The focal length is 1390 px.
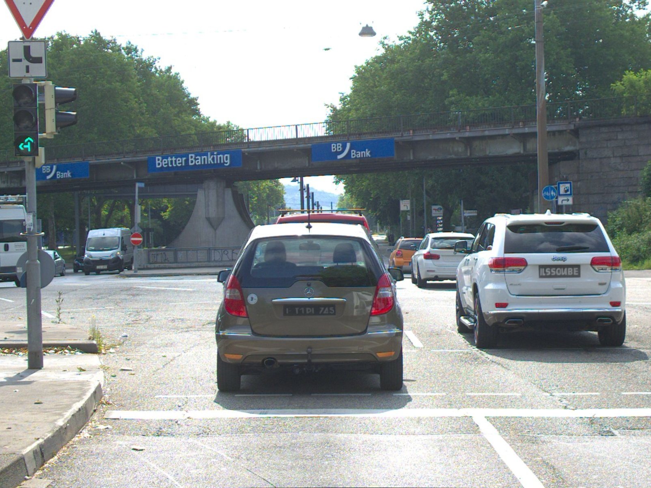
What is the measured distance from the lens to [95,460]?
871 centimetres

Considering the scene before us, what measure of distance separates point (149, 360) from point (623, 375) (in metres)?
5.21

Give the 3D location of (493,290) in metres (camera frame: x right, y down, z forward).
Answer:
(2.20, 0.60, 18.17)

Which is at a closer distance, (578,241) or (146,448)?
(146,448)

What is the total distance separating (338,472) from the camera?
8.42 m

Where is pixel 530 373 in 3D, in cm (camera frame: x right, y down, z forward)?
(206, 129, 1398)

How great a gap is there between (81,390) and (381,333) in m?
3.09

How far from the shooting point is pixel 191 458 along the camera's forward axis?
29.3ft

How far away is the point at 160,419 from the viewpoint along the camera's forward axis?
35.1 ft

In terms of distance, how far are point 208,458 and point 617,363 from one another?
733 centimetres

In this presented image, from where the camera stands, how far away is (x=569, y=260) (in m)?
17.7

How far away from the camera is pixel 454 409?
1119 centimetres

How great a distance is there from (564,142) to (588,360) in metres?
50.6

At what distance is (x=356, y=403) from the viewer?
38.1 feet

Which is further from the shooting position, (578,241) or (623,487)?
(578,241)

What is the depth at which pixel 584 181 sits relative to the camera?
63.5 metres

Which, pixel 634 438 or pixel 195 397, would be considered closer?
pixel 634 438

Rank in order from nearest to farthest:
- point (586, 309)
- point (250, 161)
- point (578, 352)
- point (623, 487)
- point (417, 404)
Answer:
point (623, 487), point (417, 404), point (578, 352), point (586, 309), point (250, 161)

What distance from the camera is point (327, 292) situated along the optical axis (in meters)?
13.1

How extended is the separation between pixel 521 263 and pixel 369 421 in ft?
25.0

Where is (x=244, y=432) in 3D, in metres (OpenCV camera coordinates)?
(-0.58, 1.33, 9.90)

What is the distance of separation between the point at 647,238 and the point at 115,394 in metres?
43.5

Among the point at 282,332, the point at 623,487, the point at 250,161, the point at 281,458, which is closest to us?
the point at 623,487
